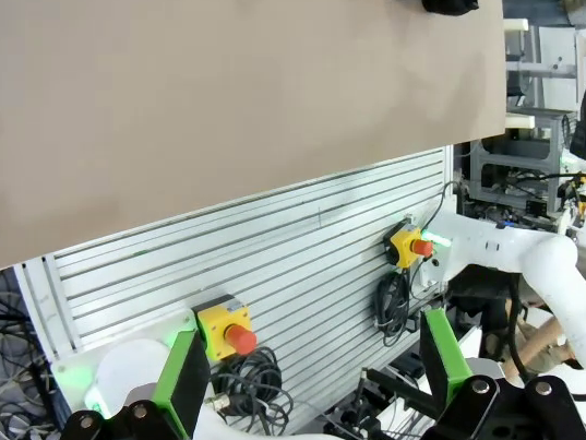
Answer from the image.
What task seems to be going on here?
No clear task is under way; the gripper is just held over the edge of a workbench.
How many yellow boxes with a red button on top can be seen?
Two
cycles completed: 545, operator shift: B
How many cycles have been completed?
545 cycles
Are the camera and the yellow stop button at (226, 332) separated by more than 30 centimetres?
yes
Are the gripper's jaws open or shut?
Open
